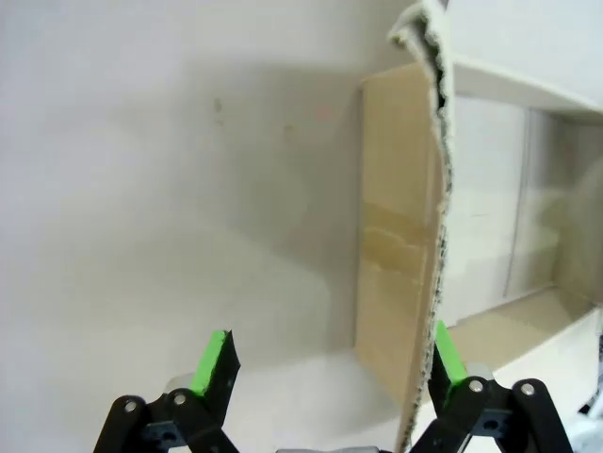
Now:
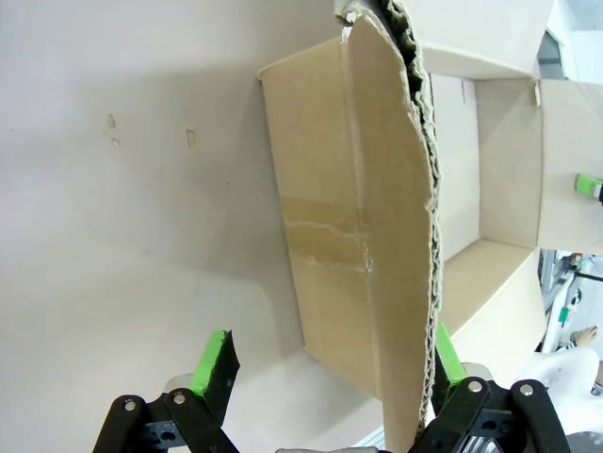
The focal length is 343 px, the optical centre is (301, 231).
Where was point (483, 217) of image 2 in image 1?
[558, 263]
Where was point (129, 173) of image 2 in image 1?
[226, 154]
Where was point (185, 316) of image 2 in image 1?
[251, 293]
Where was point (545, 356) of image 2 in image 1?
[589, 419]
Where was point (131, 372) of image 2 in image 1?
[188, 332]
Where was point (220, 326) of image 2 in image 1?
[282, 310]
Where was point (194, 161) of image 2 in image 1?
[288, 154]
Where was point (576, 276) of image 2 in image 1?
out of view
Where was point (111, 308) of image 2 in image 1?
[185, 270]
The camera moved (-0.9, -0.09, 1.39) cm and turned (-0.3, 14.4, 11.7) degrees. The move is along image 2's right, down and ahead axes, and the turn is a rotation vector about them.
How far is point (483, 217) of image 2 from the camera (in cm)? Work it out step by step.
Same point in image 1: (558, 263)
Lens distortion: too large to triangulate
Depth by eye: about 46.9 cm
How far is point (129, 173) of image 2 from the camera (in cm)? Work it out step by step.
Same point in image 1: (226, 154)
Lens distortion: too large to triangulate
Depth by eye: about 20.5 cm
